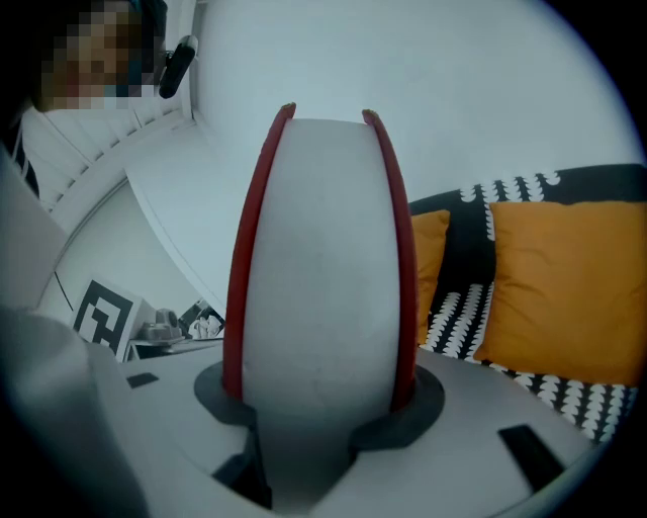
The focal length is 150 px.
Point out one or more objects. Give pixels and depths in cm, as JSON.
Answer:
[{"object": "white page block", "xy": [318, 264], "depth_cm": 6.1}]

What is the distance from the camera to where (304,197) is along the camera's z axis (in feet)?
0.220

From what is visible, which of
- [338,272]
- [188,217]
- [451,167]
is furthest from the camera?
[188,217]

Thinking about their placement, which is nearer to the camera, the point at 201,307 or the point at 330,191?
the point at 330,191

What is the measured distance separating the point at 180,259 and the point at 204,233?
35.4 cm

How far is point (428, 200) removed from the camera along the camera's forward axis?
453 mm

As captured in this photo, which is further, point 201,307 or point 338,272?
point 201,307

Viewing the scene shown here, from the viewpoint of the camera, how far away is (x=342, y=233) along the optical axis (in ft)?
0.211

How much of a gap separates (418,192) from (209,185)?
1.808m

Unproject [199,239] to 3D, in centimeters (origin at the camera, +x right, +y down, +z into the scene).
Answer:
(-118.9, -21.6, 126.4)

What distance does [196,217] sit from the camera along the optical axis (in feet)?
4.081

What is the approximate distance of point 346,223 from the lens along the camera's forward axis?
2.58 inches

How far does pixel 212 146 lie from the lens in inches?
50.54

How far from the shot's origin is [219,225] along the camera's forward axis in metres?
1.358

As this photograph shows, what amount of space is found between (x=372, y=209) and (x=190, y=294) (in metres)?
1.919

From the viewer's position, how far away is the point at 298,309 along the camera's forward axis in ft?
0.184

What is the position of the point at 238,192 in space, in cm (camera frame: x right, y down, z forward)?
(-88.6, -73.4, 144.0)

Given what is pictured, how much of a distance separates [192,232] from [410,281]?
5.808 feet
